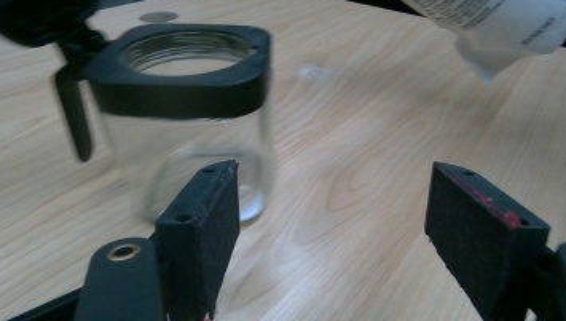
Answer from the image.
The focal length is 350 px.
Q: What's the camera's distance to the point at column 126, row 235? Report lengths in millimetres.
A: 180 mm
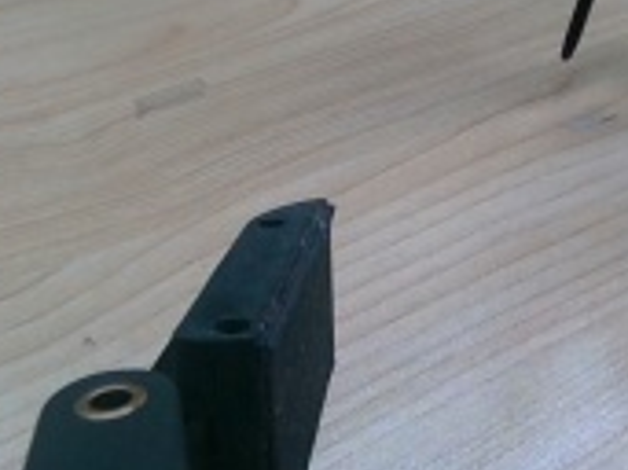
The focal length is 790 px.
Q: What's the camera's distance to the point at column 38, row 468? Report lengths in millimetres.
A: 63 mm
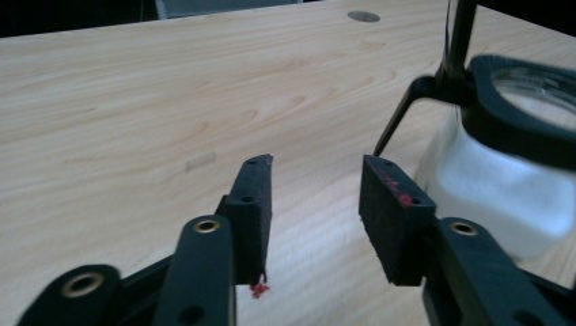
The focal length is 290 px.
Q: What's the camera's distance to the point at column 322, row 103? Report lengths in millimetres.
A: 264 mm
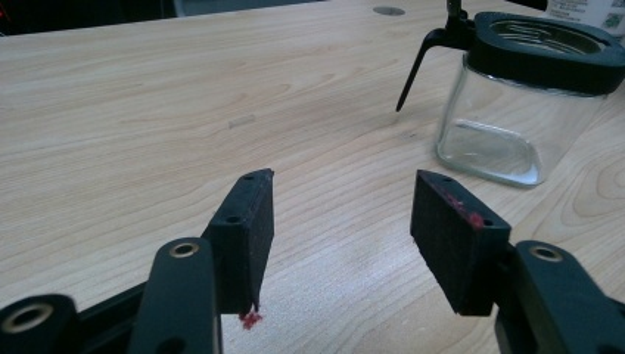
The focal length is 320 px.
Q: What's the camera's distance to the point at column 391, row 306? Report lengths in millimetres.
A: 143 mm
